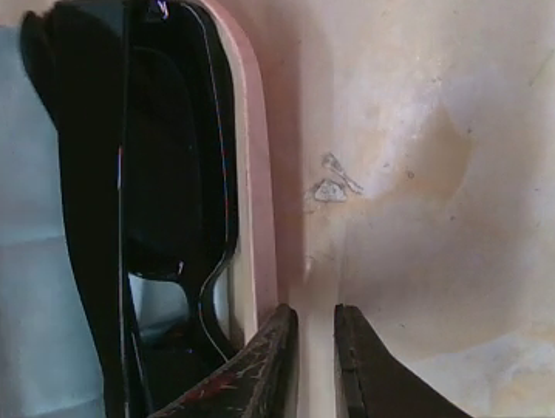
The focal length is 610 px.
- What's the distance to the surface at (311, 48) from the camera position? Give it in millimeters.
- Approximately 139 mm.
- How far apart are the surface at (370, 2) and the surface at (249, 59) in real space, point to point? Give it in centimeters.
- Just about 3 cm.
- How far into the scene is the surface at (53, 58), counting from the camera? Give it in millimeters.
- Close to 133 mm.
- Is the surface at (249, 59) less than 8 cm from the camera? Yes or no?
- No.
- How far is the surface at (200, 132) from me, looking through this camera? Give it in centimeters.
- About 14 cm.
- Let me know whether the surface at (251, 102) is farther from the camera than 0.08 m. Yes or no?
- Yes.
